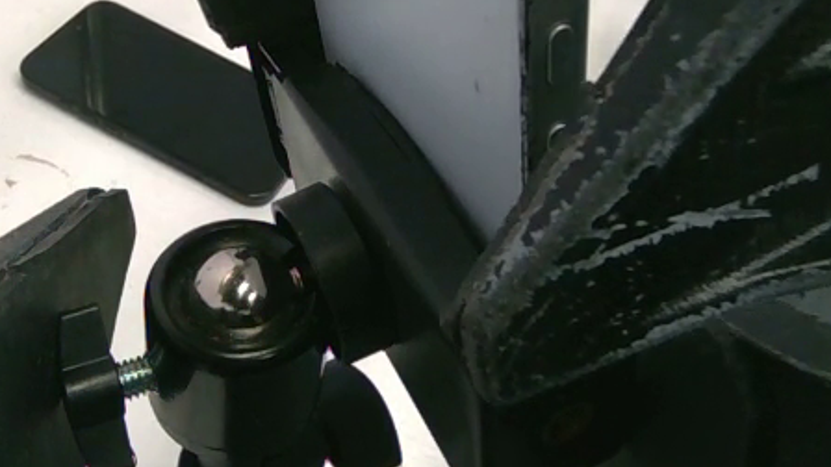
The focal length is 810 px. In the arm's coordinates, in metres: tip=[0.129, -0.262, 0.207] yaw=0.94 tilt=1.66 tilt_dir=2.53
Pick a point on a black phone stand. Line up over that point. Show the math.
Black phone stand: pixel (236, 308)
Spot straight below the gripper: (338, 222)
Gap right in the image ≈ -0.017 m
Gap up in the image ≈ -0.034 m
Image right, in the arm's axes = (cos(yaw), sin(yaw)) = (cos(0.94), sin(0.94)) = (0.590, 0.808)
Image up, in the arm's axes = (-sin(yaw), cos(yaw)) = (-0.808, 0.590)
Move = gap right × image right + gap up × image up = -0.017 × (0.590, 0.808) + (-0.034) × (-0.808, 0.590) = (0.017, -0.034) m
New position = tip + move = (0.129, -0.262) + (0.017, -0.034) = (0.146, -0.296) m
Distance to move = √(0.017² + (-0.034)²) = 0.038 m
Lined up before the move (within 0.02 m)? 0.038 ≥ 0.02, so no
